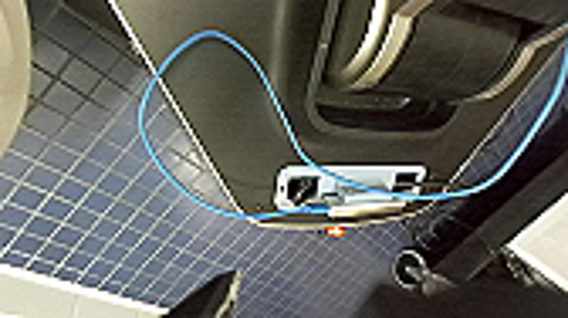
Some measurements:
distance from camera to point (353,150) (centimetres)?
36.3 cm.

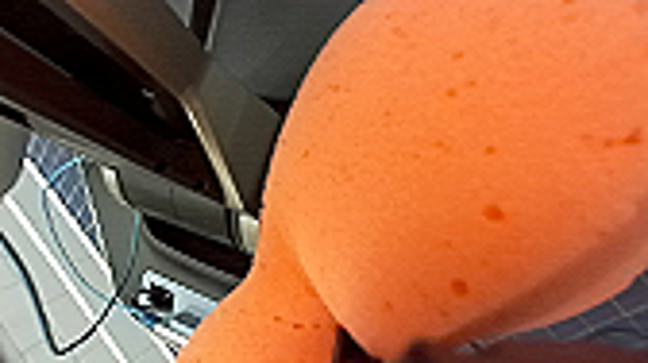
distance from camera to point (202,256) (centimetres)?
37.1 cm.

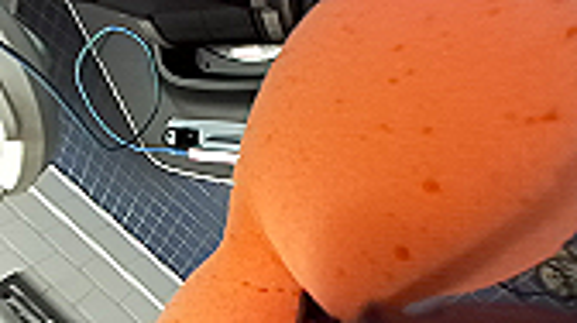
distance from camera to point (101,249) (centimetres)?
94.6 cm.

